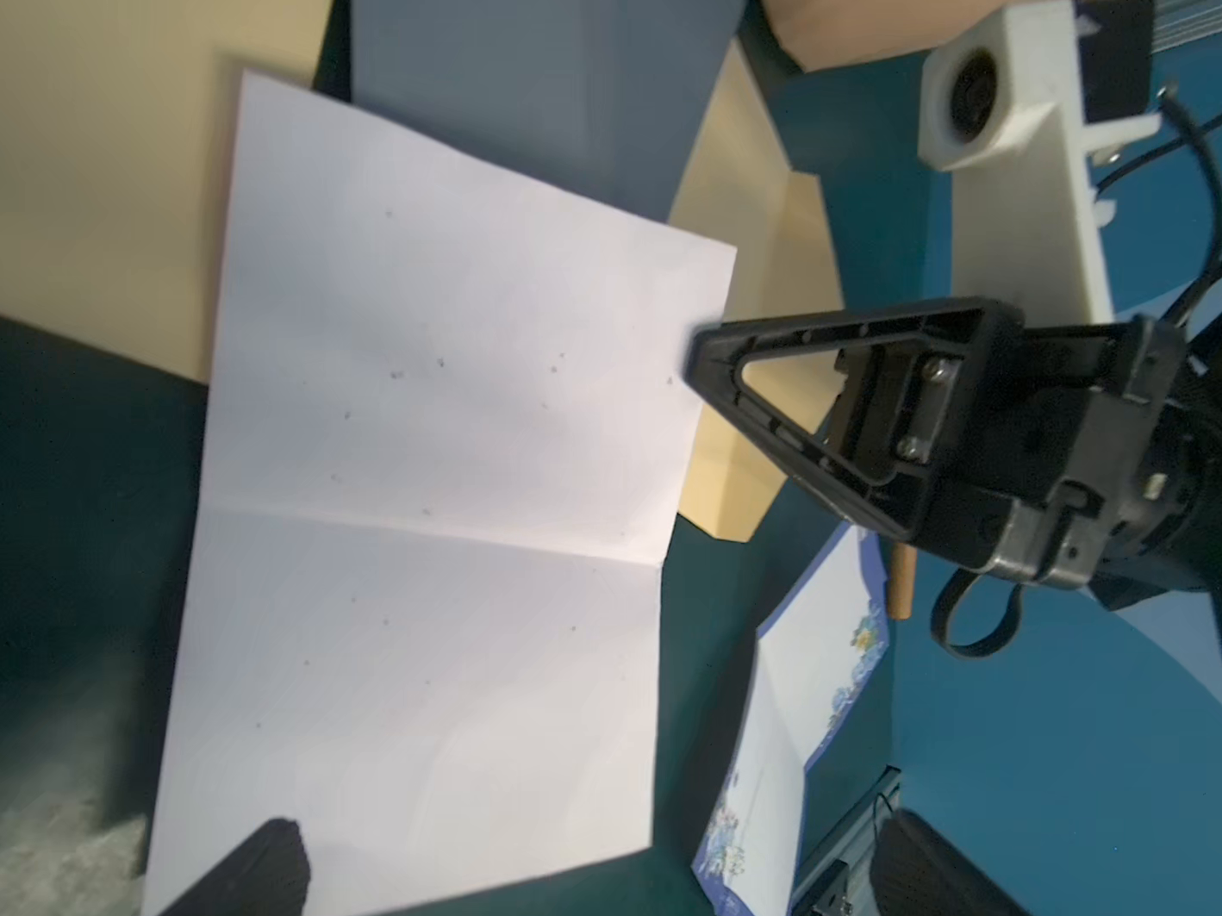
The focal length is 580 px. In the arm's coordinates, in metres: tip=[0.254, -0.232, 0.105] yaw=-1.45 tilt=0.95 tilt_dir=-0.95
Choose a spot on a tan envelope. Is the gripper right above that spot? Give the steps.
Tan envelope: at (23, 144)
Where the gripper would land: (325, 681)
Error right in the picture ≈ -0.051 m
Error up in the picture ≈ 0.109 m
Picture right, in the arm's axes = (cos(yaw), sin(yaw)) = (cos(-1.45), sin(-1.45)) = (0.121, -0.993)
Picture up, in the arm's axes = (-sin(yaw), cos(yaw)) = (0.993, 0.121)
Move = error right * picture right + error up * picture up = -0.051 * (0.121, -0.993) + 0.109 * (0.993, 0.121) = (0.102, 0.064) m
Goal = tip + move = (0.254, -0.232) + (0.102, 0.064) = (0.356, -0.168) m
Distance to move = sqrt(0.102^2 + 0.064^2) = 0.120 m
Lined up (within 0.02 m)? 0.120 >= 0.02, so no
